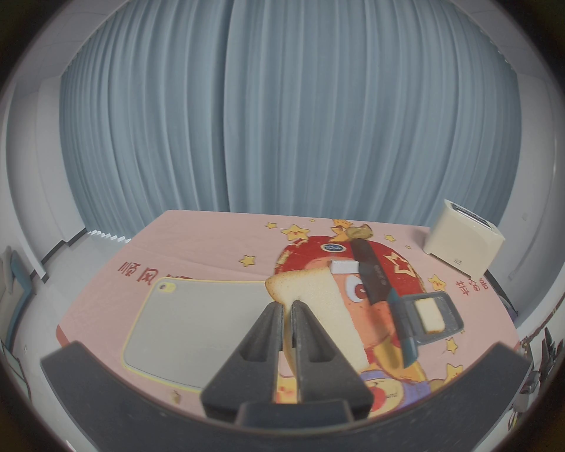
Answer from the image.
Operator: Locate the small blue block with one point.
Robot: The camera can't see the small blue block from here.
Operator: Camera distance of the surface at (224, 267)? Answer in mm.
Robot: 323 mm.
Operator: Locate a cutting board and estimate the distance from the camera (mm).
Robot: (194, 330), 197 mm
Operator: Could you tell me how far apart the surface at (187, 327) and the surface at (388, 219) really are? Answer in mm.
Robot: 1334 mm.
